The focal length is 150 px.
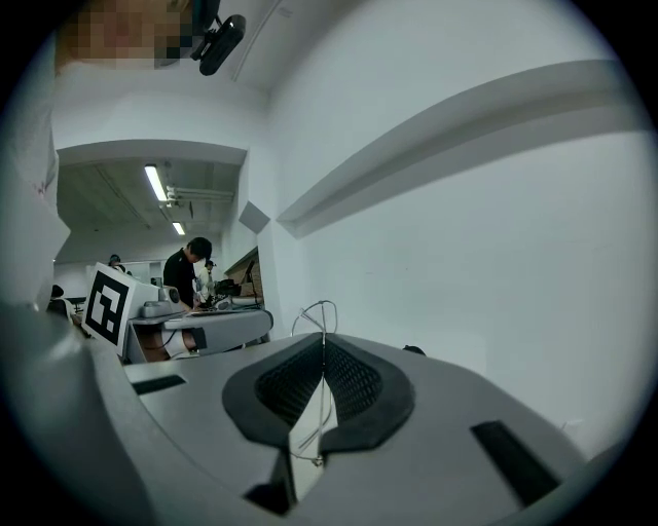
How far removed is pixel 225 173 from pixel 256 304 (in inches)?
101.67

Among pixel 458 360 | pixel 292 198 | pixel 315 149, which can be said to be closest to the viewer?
pixel 458 360

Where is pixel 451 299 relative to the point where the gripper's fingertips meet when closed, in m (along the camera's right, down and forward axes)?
(0.413, 0.079, 0.324)

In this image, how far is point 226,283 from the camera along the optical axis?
245.4 cm

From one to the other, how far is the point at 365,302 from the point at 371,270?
0.16 metres

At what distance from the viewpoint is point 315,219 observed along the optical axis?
37.77 inches

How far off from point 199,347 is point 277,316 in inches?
41.37

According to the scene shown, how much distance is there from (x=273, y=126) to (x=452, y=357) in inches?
74.17

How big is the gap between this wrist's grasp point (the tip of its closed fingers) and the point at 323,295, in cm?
86.4

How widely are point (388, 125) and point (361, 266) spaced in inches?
22.23

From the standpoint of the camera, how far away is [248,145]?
3.472 ft

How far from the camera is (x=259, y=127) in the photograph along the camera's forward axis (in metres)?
1.13

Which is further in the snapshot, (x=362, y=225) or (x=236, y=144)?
(x=236, y=144)

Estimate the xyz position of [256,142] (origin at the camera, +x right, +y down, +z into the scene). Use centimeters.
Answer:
(-62.9, -101.6, 108.1)

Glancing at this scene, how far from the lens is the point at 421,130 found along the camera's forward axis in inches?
14.61

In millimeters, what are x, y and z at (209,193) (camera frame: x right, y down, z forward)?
(-2410, -1329, 2525)

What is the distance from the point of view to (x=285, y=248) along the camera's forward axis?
1068 millimetres

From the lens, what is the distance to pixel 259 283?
4.811 feet

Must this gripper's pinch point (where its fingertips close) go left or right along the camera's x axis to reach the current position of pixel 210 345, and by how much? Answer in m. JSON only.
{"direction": "left", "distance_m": 0.100}

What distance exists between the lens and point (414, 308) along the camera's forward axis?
1.749ft

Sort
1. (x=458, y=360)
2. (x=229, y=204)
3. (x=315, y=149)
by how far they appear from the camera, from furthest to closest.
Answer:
(x=229, y=204), (x=315, y=149), (x=458, y=360)

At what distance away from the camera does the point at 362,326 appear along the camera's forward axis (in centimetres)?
73.1

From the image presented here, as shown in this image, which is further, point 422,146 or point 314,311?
point 314,311

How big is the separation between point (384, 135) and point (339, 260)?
59.3 cm

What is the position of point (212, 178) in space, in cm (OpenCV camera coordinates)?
(-238.8, -166.7, 251.5)

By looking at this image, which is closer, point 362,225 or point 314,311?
point 362,225

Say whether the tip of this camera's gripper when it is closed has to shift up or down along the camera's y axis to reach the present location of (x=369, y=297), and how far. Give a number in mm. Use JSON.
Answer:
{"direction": "down", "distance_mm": 121}
